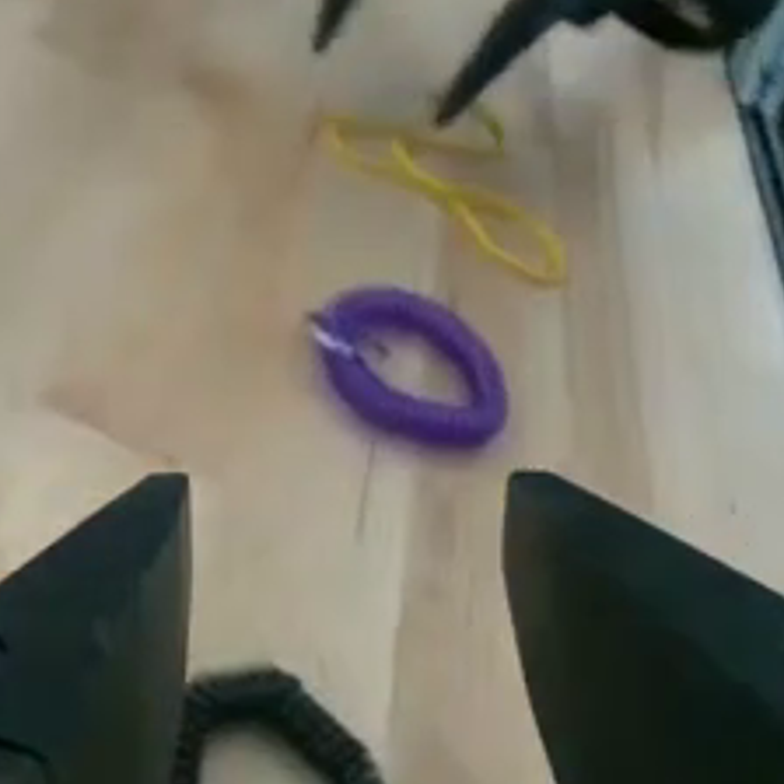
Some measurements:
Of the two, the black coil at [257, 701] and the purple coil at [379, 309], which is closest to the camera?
the black coil

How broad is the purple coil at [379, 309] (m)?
0.052 m

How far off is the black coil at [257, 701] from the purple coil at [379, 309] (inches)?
4.9 in

